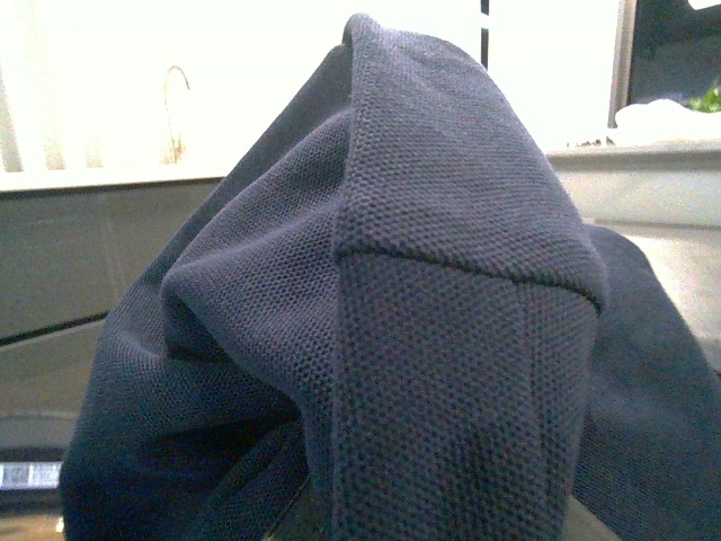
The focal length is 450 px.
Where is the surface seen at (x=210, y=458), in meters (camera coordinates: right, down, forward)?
(-0.032, 0.039, 0.094)

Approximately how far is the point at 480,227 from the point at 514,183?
14 mm

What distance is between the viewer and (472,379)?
5.9 cm

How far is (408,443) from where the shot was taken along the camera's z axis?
0.057 meters

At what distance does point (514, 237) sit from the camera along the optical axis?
0.065 m

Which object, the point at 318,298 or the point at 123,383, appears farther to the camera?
the point at 123,383

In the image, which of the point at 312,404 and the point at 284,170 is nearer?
the point at 312,404

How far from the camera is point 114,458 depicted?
97 millimetres

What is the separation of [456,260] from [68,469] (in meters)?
0.101

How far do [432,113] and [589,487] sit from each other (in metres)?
0.080

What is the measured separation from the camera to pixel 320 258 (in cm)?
7.2

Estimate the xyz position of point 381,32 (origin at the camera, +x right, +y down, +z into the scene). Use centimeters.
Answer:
(0.4, -5.0, 9.1)

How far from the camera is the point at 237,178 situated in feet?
0.370

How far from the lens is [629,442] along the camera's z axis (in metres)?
0.099

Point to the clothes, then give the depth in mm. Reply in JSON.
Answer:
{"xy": [428, 339], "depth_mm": 59}

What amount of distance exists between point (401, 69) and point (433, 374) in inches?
2.20

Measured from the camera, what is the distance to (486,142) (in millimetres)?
76
